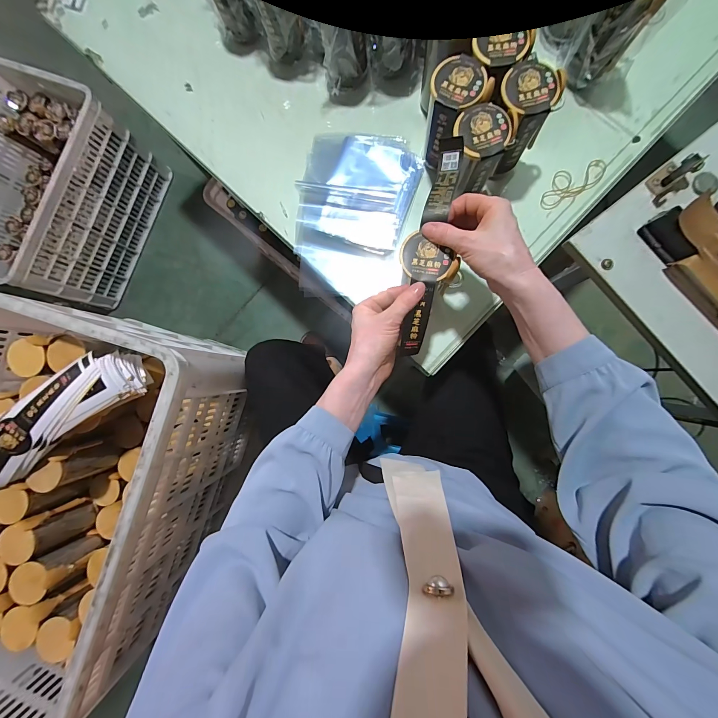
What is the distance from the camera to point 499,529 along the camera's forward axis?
0.310 metres

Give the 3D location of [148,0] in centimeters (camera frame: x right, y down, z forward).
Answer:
(-37.5, -64.0, 57.4)

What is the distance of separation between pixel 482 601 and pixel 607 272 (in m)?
0.342

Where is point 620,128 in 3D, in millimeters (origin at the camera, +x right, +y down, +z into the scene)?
(403, -356, 497)

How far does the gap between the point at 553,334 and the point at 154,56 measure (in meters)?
0.793

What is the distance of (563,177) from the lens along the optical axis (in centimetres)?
49.8

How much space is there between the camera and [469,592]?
240 millimetres

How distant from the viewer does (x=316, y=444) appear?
358 mm

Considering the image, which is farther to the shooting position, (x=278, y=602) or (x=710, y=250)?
(x=710, y=250)

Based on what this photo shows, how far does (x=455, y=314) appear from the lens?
0.513m

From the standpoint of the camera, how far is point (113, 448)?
0.679 metres

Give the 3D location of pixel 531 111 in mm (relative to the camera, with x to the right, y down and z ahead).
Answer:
(204, -293, 380)

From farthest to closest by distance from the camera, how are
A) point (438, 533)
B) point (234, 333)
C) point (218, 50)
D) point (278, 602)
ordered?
point (234, 333) → point (218, 50) → point (438, 533) → point (278, 602)

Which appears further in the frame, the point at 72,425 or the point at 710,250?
the point at 72,425

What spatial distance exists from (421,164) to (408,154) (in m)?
0.025

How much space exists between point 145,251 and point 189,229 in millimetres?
183

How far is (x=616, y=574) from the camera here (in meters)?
0.290

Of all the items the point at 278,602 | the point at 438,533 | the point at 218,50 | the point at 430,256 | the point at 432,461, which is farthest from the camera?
the point at 218,50

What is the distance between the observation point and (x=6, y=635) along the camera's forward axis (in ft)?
1.715

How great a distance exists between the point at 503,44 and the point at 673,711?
23.60 inches

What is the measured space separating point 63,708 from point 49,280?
3.350 ft

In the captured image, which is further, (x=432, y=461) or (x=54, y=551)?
(x=54, y=551)

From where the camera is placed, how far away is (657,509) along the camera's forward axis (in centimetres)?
27.7
